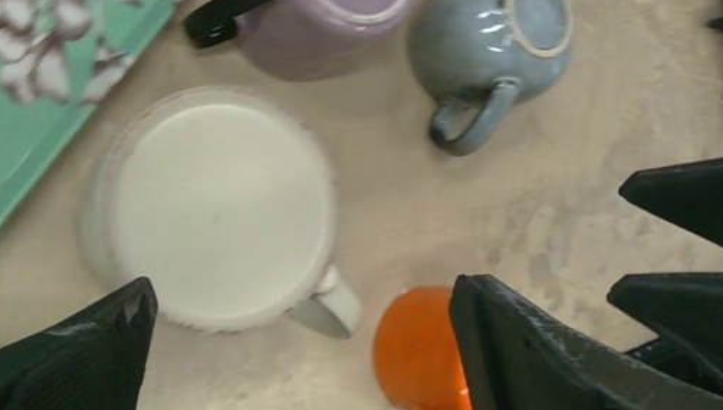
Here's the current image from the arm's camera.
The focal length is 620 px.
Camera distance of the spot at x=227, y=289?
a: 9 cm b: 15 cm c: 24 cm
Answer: c
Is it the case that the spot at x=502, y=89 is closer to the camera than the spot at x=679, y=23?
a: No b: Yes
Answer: b
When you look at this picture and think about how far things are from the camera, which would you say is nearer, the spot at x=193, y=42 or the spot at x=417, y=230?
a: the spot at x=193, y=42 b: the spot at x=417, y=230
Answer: a
